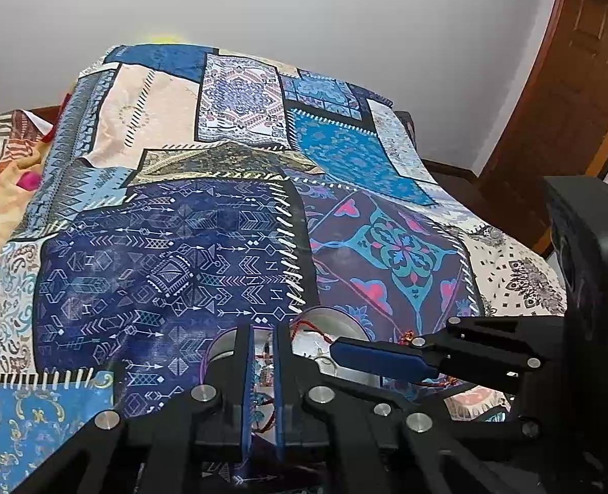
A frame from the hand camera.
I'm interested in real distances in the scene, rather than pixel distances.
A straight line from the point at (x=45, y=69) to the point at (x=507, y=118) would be 263.4 cm long.
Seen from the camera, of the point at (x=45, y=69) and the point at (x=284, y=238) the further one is the point at (x=45, y=69).
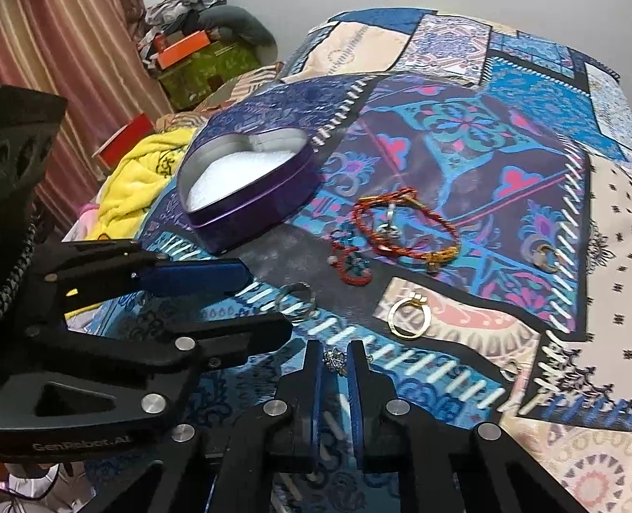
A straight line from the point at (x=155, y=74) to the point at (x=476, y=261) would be 187.9 cm long.
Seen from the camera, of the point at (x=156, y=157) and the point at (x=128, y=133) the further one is the point at (x=128, y=133).
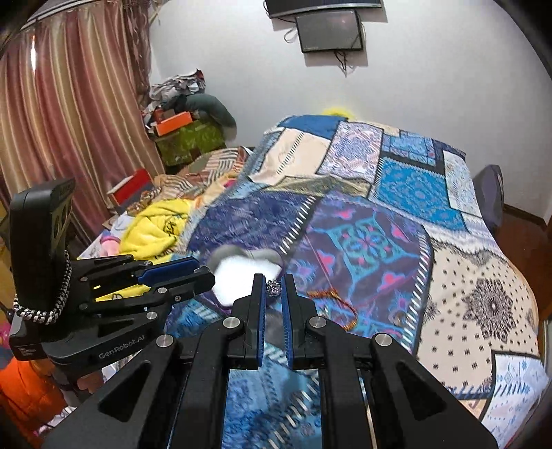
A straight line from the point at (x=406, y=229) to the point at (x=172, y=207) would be 56.8 cm long.
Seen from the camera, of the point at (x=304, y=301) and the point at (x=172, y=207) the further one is the point at (x=172, y=207).
